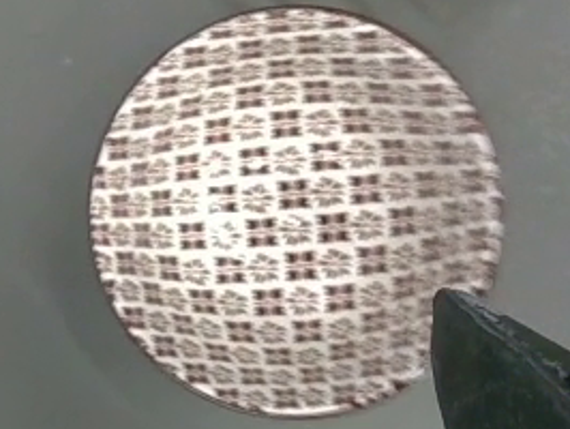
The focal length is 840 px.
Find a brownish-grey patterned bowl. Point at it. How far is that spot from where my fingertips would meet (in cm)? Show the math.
Where the fingertips would meet: pixel (183, 313), depth ≈ 14.9 cm
Brownish-grey patterned bowl: pixel (298, 181), depth ≈ 22.9 cm
Forward = object depth - fingertip depth = 22.9 - 14.9 = 8.0 cm
Right of the fingertips ≈ 3.2 cm
Down from the fingertips ≈ -2.6 cm
Total distance = √(forward² + right² + down²) = √(8.0² + 3.2² + (-2.6)²) = 9.0 cm
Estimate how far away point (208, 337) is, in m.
0.234
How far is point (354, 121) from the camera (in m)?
0.231
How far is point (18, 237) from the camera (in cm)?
30.7
